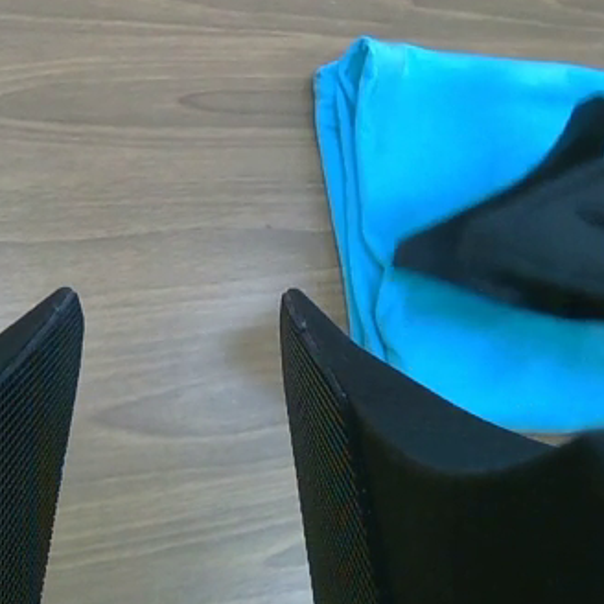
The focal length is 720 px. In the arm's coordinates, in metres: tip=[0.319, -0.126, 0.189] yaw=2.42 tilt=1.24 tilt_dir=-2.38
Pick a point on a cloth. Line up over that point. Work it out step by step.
Cloth: pixel (426, 133)
Going straight down, the gripper lands at: (90, 398)
Offset right in the image ≈ 0.159 m
Offset up in the image ≈ 0.132 m
Image right, in the arm's axes = (cos(yaw), sin(yaw)) = (cos(2.42), sin(2.42)) = (-0.751, 0.661)
Image up, in the arm's axes = (-sin(yaw), cos(yaw)) = (-0.661, -0.751)
Move = offset right × image right + offset up × image up = 0.159 × (-0.751, 0.661) + 0.132 × (-0.661, -0.751) = (-0.207, 0.006) m
Target = tip + move = (0.319, -0.126) + (-0.207, 0.006) = (0.112, -0.120) m
Distance to move = √((-0.207)² + 0.006²) = 0.207 m
Lined up before the move (within 0.02 m)? 0.207 ≥ 0.02, so no
